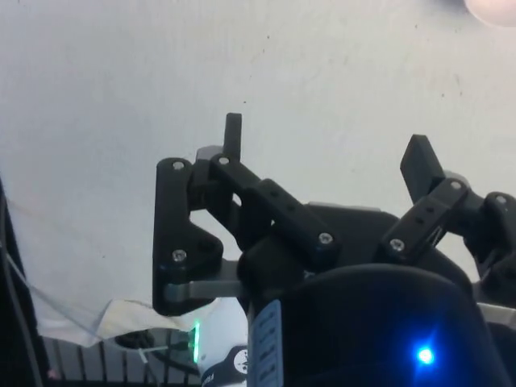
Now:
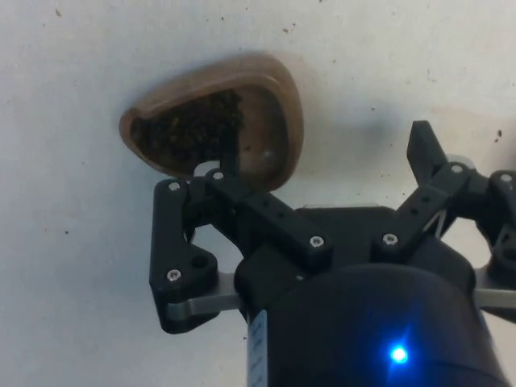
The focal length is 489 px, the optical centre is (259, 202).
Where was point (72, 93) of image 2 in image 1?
out of view
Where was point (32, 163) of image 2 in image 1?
out of view
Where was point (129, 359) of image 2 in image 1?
[172, 119]
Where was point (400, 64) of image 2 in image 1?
out of view
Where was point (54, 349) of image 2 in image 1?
[116, 107]
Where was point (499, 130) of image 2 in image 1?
out of view
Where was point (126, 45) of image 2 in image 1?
out of view
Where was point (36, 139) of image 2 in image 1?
out of view
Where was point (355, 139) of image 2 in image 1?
out of view
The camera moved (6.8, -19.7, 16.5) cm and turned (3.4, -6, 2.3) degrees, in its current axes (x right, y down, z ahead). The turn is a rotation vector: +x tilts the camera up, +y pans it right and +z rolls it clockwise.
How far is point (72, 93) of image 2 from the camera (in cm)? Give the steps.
In image 1: out of view, so can't triangulate
Depth by eye ≈ 26.6 cm
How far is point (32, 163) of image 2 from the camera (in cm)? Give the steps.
In image 1: out of view, so can't triangulate
Depth by eye ≈ 29.8 cm
